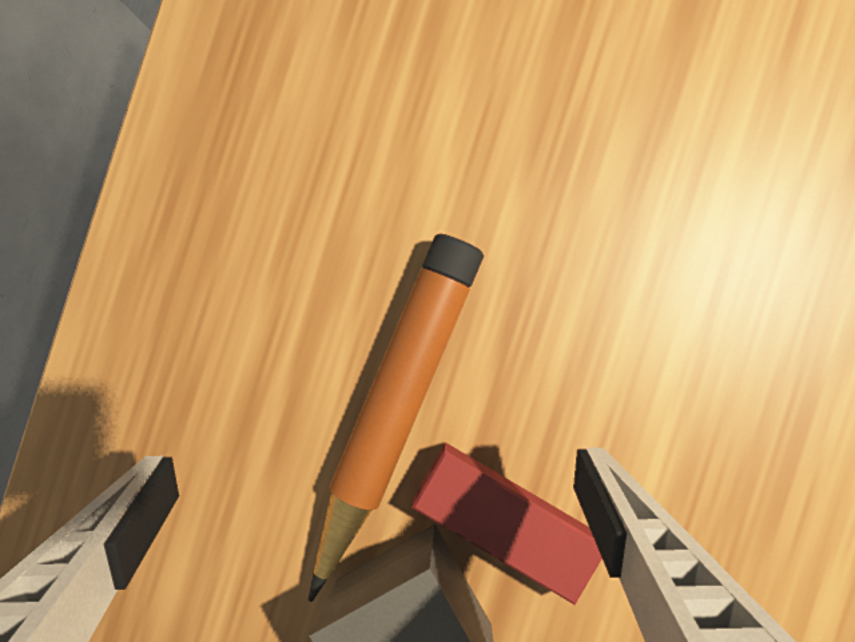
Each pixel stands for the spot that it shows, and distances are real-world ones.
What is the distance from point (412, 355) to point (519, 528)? Roughly 0.060 meters.
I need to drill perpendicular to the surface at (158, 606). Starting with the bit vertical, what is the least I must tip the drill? Roughly 0 deg.
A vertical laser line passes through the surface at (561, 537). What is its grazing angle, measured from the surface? Roughly 90 deg.
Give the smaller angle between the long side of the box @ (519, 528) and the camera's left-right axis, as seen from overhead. Roughly 30 deg.
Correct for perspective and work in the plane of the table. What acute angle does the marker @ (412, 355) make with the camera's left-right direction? Roughly 67 deg.
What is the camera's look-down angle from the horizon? Roughly 87 deg.
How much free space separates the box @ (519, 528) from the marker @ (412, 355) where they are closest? Roughly 0.009 meters.
